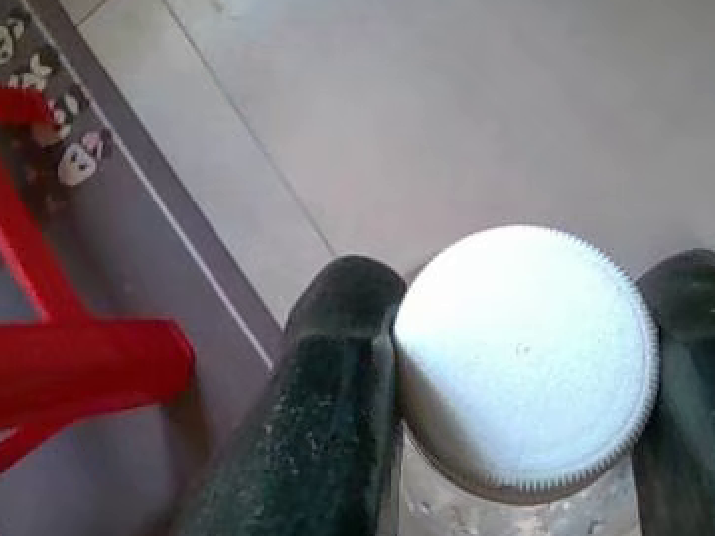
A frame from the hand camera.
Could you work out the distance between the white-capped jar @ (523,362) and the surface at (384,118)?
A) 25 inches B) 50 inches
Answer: A)
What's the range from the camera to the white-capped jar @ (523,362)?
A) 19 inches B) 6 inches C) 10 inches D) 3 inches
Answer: D)
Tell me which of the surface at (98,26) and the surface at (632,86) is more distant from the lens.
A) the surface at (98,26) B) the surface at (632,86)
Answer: A)
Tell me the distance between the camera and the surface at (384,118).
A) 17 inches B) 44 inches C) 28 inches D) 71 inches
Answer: C)
